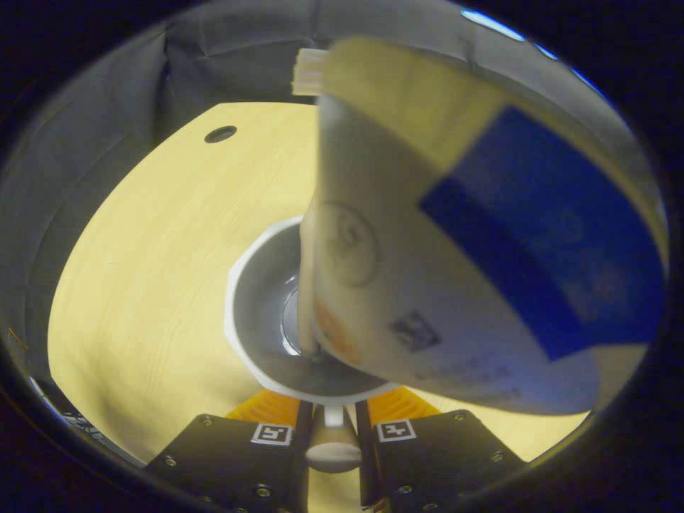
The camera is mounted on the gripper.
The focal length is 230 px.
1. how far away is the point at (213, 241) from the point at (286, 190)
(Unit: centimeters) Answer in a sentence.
From the point at (286, 190) to the point at (213, 241) it is 10.8 centimeters.
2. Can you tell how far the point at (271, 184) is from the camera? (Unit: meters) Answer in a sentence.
The distance from the camera to the point at (271, 184) is 0.266 meters.
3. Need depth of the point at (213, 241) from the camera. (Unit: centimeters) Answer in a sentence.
The depth of the point at (213, 241) is 22.6 centimeters.
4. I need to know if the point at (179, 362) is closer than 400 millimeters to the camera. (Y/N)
Y.
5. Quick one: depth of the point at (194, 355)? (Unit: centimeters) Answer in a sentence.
From the lens, the point at (194, 355) is about 17.2 centimeters away.
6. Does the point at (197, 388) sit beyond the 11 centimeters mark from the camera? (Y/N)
Y.
